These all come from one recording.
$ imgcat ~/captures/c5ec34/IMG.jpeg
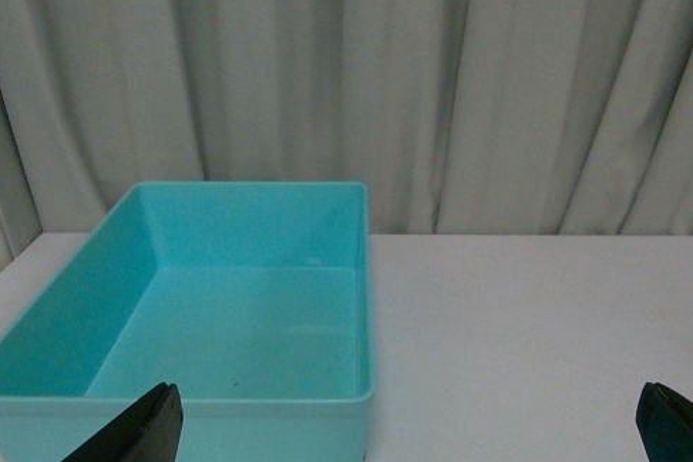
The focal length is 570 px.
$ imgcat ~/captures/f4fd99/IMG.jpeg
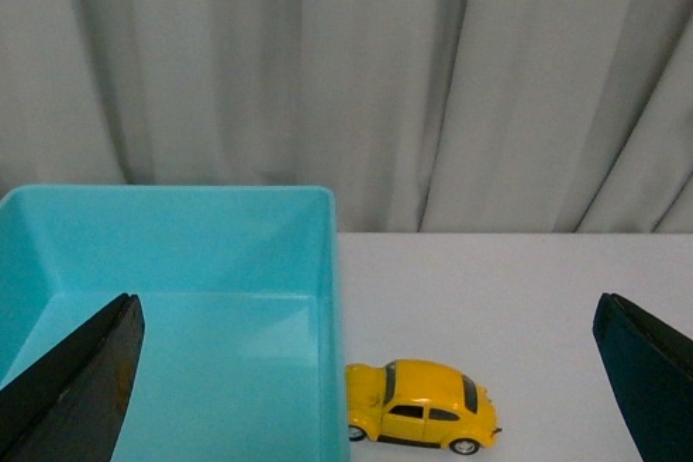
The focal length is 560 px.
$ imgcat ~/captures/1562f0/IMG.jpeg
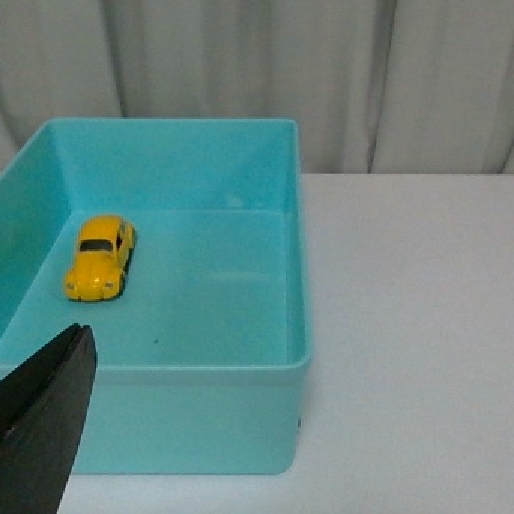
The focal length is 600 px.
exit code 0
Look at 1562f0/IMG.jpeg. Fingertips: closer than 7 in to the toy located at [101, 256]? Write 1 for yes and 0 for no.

0

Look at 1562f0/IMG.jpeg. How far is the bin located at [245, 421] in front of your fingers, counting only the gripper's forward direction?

5.8 in

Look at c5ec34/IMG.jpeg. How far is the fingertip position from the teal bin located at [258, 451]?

9.9 in

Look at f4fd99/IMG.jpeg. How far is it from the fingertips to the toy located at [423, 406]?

10.7 in

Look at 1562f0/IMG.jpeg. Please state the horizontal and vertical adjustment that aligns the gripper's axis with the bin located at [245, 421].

0.9 in left / 7.9 in down

